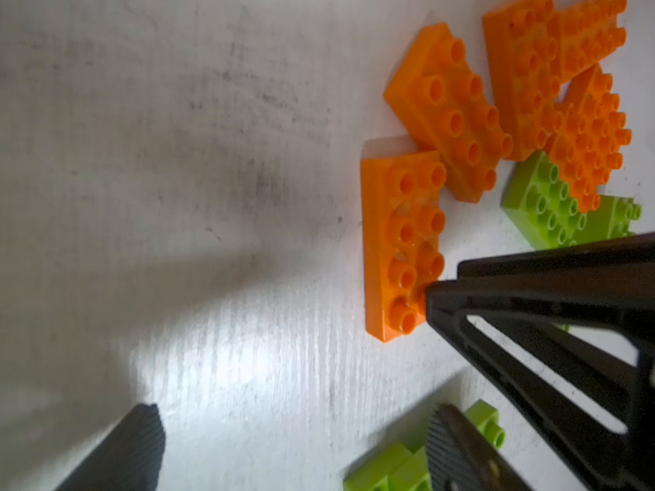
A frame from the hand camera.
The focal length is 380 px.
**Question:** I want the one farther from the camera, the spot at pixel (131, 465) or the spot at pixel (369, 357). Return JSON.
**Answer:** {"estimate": "spot at pixel (369, 357)"}

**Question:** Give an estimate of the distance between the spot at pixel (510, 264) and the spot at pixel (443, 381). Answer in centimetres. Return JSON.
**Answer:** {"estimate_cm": 7.8}

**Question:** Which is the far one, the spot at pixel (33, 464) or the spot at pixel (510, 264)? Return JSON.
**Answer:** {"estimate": "spot at pixel (510, 264)"}

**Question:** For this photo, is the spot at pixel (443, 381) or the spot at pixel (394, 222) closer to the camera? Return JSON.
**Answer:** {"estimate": "spot at pixel (394, 222)"}

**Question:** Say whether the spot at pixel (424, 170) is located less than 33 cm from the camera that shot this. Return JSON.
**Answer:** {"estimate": true}

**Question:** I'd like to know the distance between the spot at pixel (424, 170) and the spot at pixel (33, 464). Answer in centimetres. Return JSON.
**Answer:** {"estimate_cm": 13.5}

